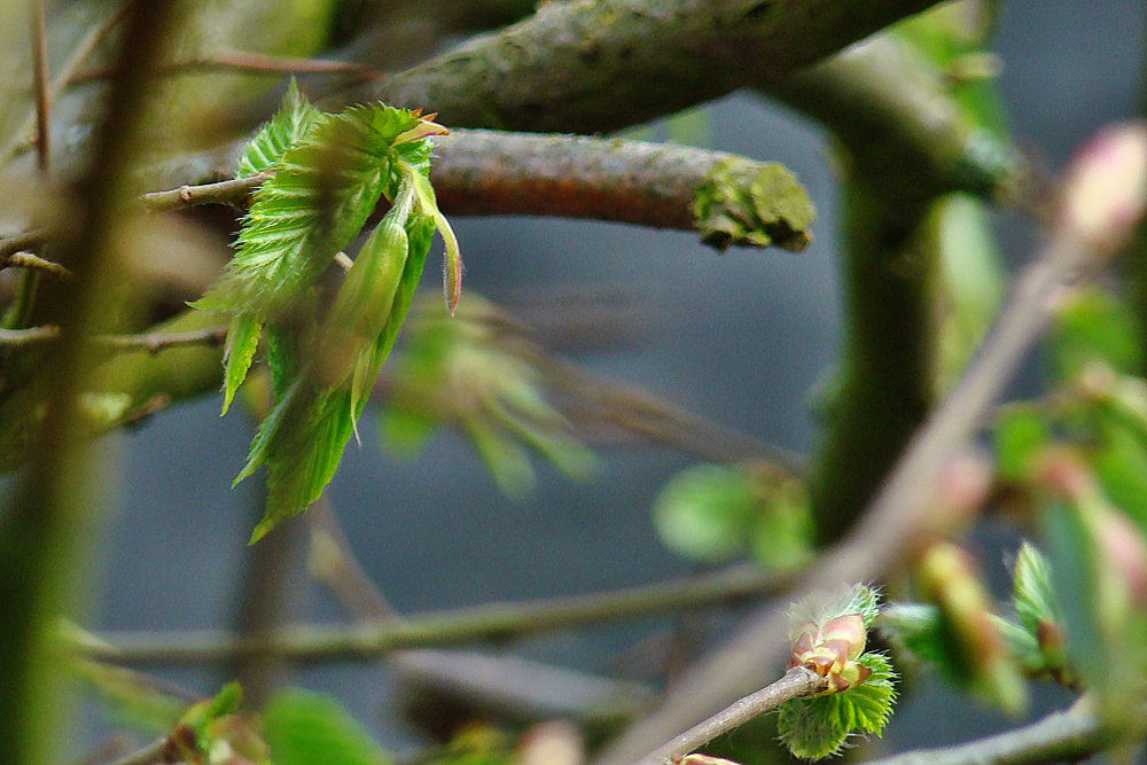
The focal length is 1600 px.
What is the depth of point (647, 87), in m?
0.18
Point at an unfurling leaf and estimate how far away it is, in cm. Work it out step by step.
Position in the image: (478, 395)
Endpoints: (407, 333), (582, 477)
Span in the image = √((582 − 407)² + (477 − 333)²) = 227 px
Physical span ≈ 4.5 cm
Distance = focal length × physical span ÷ span in the image = 1600 × 4.5 ÷ 227 = 31.7 cm
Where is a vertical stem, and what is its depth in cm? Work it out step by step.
Position in the image: (875, 351)
Endpoints: (834, 540), (879, 176)
Span in the image = √((879 − 834)² + (540 − 176)²) = 367 px
Physical span ≈ 6.4 cm
Distance = focal length × physical span ÷ span in the image = 1600 × 6.4 ÷ 367 = 27.9 cm
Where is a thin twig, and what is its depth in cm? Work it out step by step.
Position in the image: (447, 624)
Endpoints: (80, 653), (786, 584)
Span in the image = √((786 − 80)² + (653 − 584)²) = 709 px
Physical span ≈ 13.4 cm
Distance = focal length × physical span ÷ span in the image = 1600 × 13.4 ÷ 709 = 30.2 cm
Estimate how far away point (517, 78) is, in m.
0.18
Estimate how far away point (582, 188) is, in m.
0.17
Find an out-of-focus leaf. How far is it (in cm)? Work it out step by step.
Position in the image: (964, 279)
Endpoints: (947, 389), (964, 194)
Span in the image = √((964 − 947)² + (389 − 194)²) = 196 px
Physical span ≈ 3.8 cm
Distance = focal length × physical span ÷ span in the image = 1600 × 3.8 ÷ 196 = 31.0 cm
